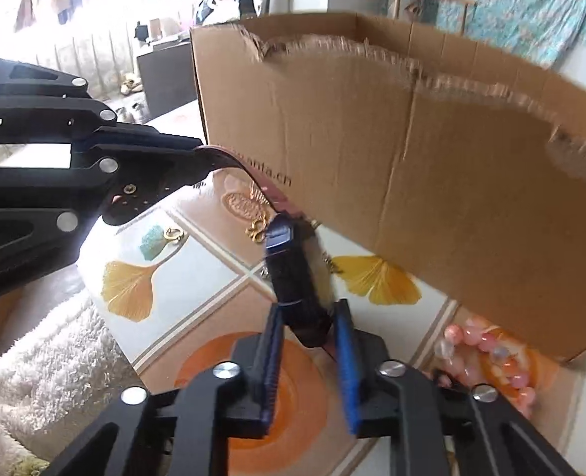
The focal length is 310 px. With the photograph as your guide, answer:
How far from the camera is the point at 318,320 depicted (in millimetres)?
122

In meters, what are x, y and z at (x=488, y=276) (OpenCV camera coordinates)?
(0.104, 0.021, 0.140)

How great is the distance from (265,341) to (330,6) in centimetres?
176.0

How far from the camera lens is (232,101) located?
0.205m

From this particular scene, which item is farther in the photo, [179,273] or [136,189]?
[179,273]

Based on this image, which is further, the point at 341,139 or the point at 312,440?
the point at 341,139

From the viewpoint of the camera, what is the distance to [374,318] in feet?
0.564

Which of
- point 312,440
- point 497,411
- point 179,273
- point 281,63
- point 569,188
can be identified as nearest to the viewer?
point 497,411

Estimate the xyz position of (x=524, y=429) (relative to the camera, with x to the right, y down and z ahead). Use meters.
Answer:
(0.055, 0.046, 0.047)

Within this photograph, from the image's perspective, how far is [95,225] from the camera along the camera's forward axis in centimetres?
23.6

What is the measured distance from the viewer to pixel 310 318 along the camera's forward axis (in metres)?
0.120

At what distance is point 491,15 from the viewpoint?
111.9 centimetres

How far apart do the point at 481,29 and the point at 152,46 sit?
178.0cm

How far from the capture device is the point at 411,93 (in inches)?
4.43

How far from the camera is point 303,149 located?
0.185 m

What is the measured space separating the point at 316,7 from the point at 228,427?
1.805 metres

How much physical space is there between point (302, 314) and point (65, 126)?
0.149 meters

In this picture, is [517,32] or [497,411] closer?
[497,411]

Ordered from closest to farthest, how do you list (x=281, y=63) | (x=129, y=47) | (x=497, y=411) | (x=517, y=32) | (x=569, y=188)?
(x=497, y=411)
(x=569, y=188)
(x=281, y=63)
(x=517, y=32)
(x=129, y=47)

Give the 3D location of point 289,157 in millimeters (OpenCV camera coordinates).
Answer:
(-3, -53, 200)

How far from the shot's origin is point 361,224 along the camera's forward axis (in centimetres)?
19.0

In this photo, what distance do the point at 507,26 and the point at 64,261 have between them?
2.007 m
